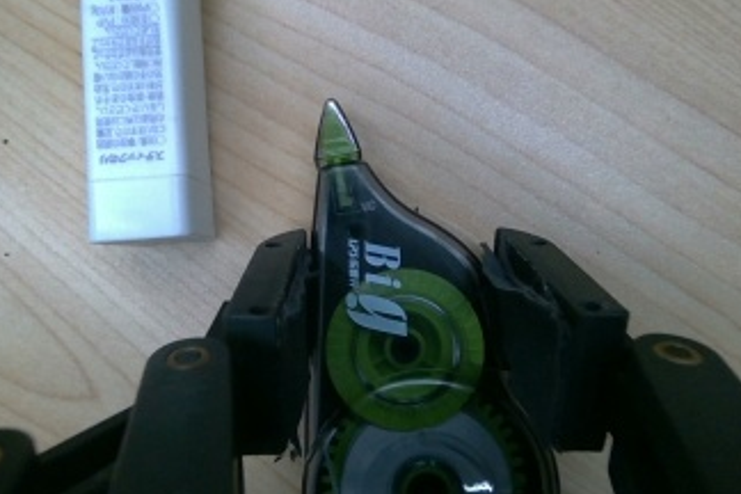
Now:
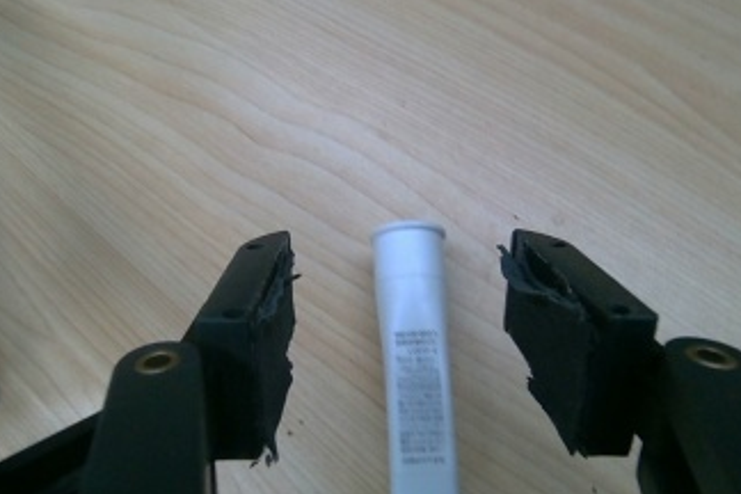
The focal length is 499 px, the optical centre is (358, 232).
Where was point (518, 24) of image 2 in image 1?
out of view
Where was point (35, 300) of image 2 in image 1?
out of view
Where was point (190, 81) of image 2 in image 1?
out of view
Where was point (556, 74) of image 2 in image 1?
out of view
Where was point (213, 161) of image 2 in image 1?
out of view
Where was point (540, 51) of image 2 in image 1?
out of view
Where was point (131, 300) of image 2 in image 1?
out of view
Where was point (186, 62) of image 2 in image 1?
out of view
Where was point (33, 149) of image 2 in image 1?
out of view
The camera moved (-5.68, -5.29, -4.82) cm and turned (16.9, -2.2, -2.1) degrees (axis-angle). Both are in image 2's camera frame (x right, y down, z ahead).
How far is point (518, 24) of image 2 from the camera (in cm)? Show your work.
Same point in image 1: out of view, so can't triangulate
Depth by eye ≈ 22.5 cm
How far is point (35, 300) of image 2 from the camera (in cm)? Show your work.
Same point in image 1: out of view, so can't triangulate
Depth by eye ≈ 18.6 cm
